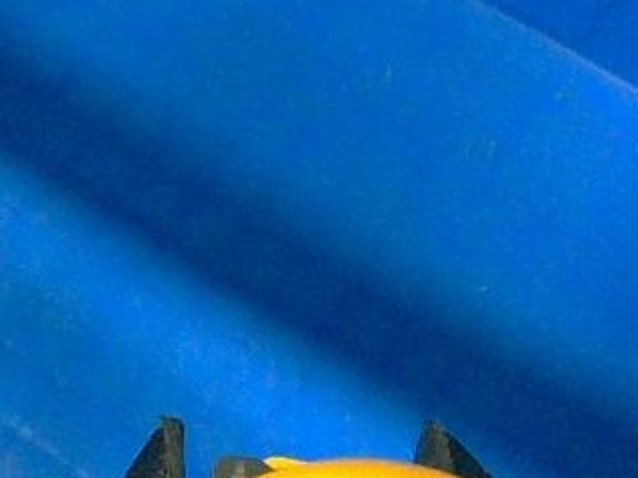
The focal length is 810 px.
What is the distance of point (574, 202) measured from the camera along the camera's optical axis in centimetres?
30.9

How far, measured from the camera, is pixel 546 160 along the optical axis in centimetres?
31.3

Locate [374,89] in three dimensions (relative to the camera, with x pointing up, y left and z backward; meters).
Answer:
(0.056, -0.021, -0.314)

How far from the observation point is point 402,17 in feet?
1.066

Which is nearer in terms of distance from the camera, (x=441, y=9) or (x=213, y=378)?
(x=213, y=378)

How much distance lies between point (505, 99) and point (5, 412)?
21.3 centimetres

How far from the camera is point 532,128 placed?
0.316 metres

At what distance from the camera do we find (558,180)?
31.1 centimetres

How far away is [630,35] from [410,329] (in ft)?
0.439

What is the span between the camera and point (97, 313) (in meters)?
0.266

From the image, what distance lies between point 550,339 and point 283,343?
0.093 m

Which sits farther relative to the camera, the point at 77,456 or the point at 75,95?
the point at 75,95

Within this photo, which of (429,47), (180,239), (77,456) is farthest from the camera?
(429,47)

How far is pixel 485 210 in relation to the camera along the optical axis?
30.4 centimetres

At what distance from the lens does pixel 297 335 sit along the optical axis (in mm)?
278

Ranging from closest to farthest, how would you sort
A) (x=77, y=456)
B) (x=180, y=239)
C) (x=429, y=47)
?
(x=77, y=456)
(x=180, y=239)
(x=429, y=47)

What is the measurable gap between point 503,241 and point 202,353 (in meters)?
0.116

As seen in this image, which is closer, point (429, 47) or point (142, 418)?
point (142, 418)

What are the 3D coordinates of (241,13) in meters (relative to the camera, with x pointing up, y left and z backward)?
(0.088, 0.030, -0.318)

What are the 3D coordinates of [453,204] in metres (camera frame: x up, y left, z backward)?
(0.012, -0.048, -0.303)

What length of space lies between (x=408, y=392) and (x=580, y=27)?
6.01 inches

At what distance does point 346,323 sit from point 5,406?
0.117 meters

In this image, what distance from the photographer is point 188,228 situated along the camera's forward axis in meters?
0.286
